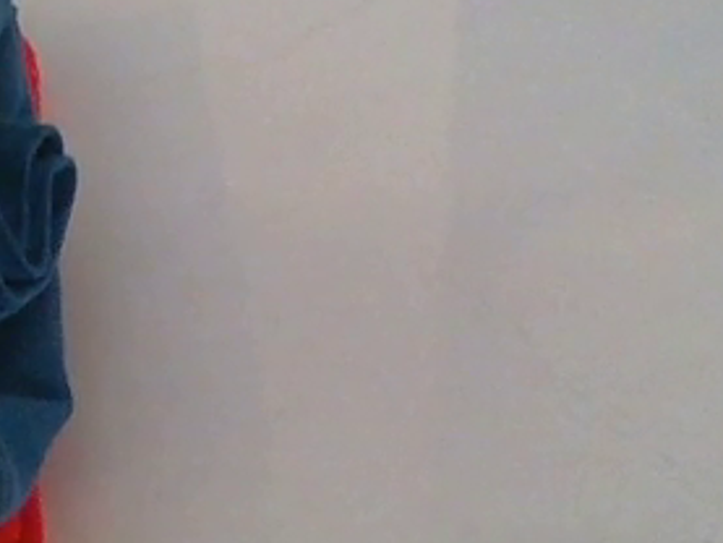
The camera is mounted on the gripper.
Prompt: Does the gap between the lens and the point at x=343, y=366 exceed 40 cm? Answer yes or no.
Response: no

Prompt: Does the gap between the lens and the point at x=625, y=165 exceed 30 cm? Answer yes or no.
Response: no

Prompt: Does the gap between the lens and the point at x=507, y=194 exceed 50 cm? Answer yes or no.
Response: no

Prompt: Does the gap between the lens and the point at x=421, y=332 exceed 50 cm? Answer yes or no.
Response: no

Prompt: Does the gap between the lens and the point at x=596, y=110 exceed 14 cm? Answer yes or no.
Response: yes

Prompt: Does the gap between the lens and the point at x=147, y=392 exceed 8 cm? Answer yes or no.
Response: yes

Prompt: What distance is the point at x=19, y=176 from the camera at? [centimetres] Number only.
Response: 16.7

